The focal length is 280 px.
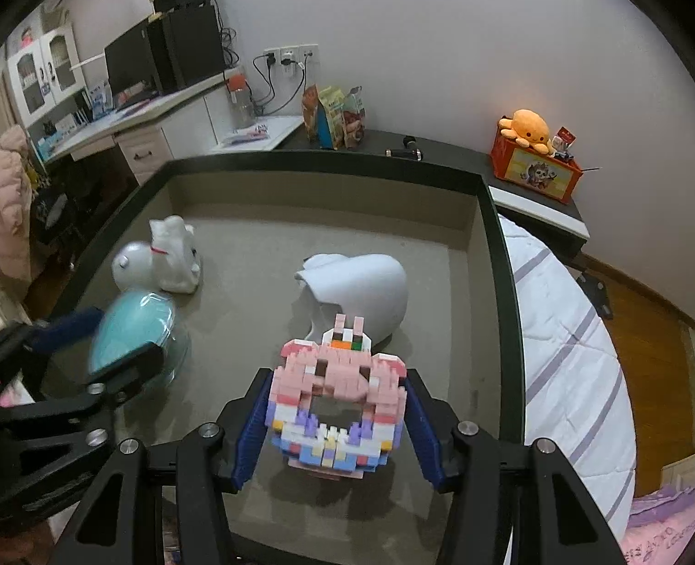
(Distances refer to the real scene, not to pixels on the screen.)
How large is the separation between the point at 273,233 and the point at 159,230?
9.1 cm

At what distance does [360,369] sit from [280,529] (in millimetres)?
96

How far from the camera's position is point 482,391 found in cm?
12.2

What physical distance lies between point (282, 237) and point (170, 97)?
38.48 inches

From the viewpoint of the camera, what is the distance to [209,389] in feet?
0.47

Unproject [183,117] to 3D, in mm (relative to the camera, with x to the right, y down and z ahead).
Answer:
(-589, -624, 784)

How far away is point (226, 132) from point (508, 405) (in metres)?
1.32

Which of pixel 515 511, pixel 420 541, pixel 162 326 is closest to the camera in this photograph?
pixel 515 511

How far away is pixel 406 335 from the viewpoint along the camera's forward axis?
16.5cm

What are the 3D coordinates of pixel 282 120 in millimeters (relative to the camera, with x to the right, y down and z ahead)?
(-277, -717, 1078)

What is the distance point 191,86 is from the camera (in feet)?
2.55

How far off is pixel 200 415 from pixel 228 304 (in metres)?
0.08

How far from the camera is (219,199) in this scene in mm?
241

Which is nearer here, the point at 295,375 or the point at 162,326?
the point at 295,375

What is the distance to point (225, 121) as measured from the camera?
1.01 m

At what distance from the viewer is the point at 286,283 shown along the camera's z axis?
18.9cm

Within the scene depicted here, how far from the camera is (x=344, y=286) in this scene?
0.402 ft

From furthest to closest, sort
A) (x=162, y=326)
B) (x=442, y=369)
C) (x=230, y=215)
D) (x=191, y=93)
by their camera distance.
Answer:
(x=191, y=93), (x=230, y=215), (x=442, y=369), (x=162, y=326)

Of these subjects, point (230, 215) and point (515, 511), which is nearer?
point (515, 511)

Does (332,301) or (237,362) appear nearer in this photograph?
(332,301)

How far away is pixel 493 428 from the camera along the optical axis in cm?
9.8

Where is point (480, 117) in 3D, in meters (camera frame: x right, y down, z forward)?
(0.532, -0.667, 0.898)

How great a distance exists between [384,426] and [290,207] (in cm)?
19.8
